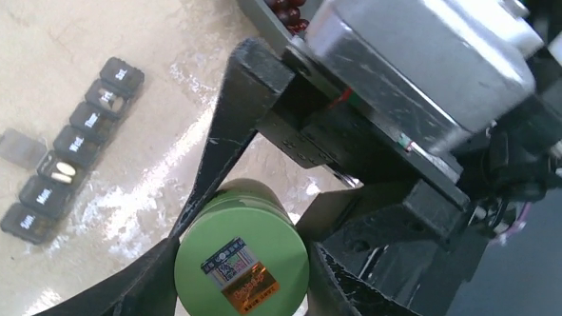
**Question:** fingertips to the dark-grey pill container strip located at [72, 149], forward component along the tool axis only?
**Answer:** ~184 millimeters

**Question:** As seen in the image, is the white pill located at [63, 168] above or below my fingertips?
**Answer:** above

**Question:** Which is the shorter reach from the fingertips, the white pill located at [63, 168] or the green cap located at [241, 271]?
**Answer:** the green cap

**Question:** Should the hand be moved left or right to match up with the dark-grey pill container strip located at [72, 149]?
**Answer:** left

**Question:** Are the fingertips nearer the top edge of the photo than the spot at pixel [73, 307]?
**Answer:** yes

